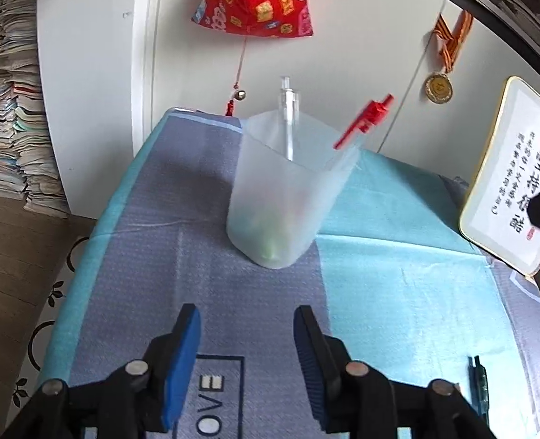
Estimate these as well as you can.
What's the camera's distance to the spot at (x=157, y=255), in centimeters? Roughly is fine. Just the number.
20
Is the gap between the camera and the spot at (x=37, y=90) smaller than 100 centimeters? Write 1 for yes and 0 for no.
1
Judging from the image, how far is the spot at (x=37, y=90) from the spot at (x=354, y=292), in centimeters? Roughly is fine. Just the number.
86
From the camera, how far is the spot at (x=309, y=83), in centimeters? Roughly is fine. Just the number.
54
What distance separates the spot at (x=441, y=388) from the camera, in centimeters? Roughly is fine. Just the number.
6
